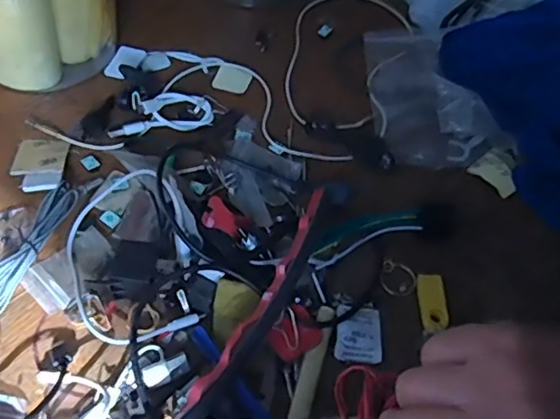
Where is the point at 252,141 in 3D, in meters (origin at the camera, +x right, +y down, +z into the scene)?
(-0.022, -0.055, 0.471)

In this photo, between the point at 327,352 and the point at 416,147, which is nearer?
the point at 327,352

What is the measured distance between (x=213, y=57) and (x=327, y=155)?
14.7cm

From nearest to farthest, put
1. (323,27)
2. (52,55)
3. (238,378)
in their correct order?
1. (238,378)
2. (52,55)
3. (323,27)

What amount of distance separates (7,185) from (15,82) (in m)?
0.100

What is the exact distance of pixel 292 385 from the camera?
0.355 m

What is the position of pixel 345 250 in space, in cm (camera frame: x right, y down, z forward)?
(4.5, 2.9, 41.9)

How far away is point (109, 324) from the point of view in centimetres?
37.1

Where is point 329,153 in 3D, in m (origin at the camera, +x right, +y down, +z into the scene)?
(0.039, -0.045, 0.471)

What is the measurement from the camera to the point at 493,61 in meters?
0.497

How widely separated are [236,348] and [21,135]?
254 mm

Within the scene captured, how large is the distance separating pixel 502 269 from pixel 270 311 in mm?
176

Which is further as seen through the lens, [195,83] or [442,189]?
[195,83]

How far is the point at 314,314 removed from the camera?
15.21 inches

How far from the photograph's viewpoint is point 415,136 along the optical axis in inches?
19.32

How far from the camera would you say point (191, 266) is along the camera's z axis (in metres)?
0.379

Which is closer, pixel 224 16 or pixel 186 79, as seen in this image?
pixel 186 79

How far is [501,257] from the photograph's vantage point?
1.398ft

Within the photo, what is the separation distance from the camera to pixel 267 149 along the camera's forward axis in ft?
1.533

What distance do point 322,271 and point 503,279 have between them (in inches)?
4.98

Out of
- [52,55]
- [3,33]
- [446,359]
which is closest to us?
[446,359]

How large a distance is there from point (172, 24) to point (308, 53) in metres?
0.130

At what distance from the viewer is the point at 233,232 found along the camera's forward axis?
15.87 inches
